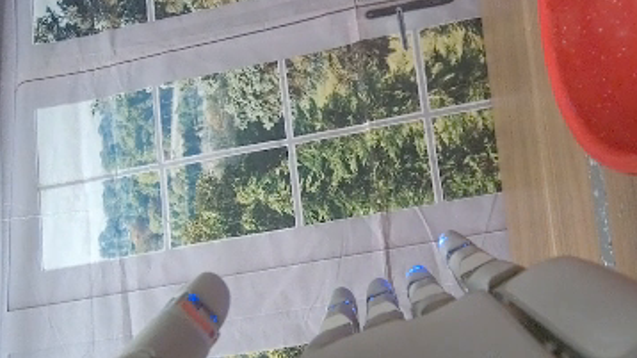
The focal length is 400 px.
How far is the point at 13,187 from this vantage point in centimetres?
66.5

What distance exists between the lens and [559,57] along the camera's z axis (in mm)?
188

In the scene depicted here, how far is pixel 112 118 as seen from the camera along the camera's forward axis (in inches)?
25.77

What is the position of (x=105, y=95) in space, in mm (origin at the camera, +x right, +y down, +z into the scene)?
(-317, -112, 665)

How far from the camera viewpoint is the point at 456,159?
0.530m

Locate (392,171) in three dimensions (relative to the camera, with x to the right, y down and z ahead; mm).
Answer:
(105, -7, 545)

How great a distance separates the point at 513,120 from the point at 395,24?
0.747 feet

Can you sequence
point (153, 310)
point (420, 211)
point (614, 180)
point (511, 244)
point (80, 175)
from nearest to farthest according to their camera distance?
point (614, 180) → point (511, 244) → point (420, 211) → point (153, 310) → point (80, 175)

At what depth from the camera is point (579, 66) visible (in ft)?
0.595

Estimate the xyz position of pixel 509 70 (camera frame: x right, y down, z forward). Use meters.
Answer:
(0.216, -0.110, 0.436)

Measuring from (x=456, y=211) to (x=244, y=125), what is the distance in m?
0.322

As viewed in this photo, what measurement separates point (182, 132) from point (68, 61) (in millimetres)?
223

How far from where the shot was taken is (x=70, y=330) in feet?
1.965

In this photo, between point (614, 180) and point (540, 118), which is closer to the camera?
point (614, 180)

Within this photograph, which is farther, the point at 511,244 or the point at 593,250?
the point at 511,244

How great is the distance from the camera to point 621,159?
0.430 feet

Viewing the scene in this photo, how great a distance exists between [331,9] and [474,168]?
29.4 centimetres

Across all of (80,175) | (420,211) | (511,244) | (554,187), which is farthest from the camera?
(80,175)

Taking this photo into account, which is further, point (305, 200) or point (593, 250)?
point (305, 200)

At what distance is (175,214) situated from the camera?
0.601m

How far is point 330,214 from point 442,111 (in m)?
0.203

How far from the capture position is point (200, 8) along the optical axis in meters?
0.661

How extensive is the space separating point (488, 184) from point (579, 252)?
234mm
